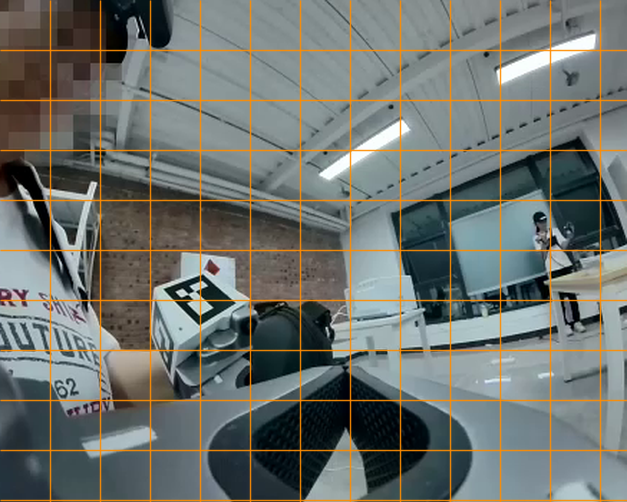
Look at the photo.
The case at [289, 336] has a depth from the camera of 135 mm.
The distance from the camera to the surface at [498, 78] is 1224 mm.
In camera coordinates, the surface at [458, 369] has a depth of 1782 mm.
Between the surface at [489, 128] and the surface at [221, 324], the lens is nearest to the surface at [221, 324].
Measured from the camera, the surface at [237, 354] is 172 mm away.
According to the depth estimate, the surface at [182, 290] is 187 mm from the camera.
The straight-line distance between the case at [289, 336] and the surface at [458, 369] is 2530 mm.
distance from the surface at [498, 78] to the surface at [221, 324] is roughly 2602 mm
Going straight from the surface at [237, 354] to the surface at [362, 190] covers 3801 mm.
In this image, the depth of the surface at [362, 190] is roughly 3672 mm.
